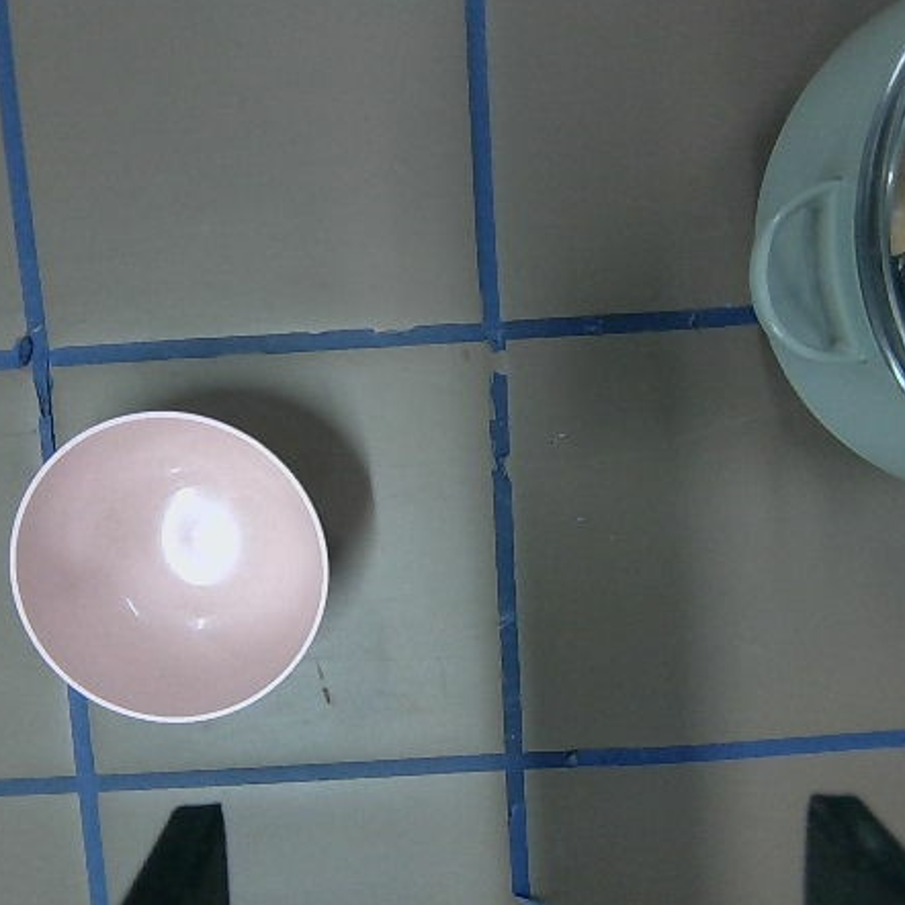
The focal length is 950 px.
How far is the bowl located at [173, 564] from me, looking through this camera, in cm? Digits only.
50.5

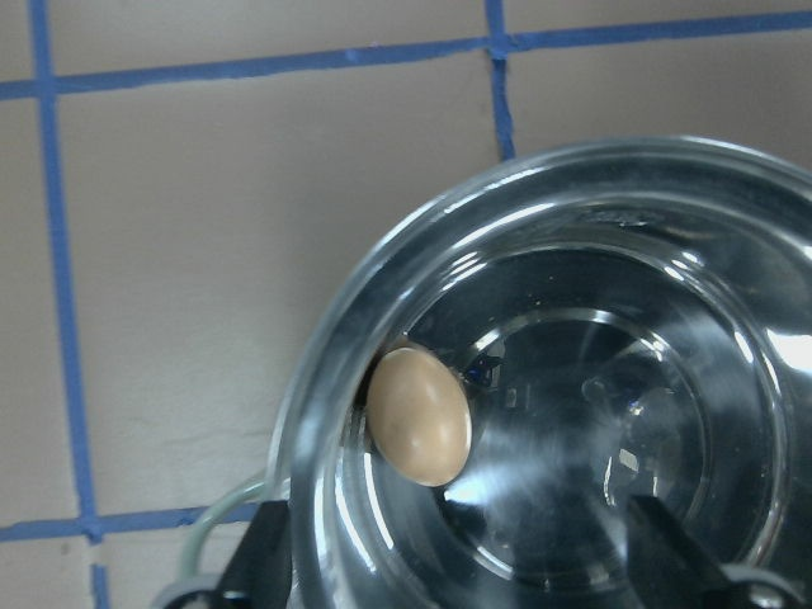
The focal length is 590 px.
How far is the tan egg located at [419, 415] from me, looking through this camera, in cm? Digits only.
25.3

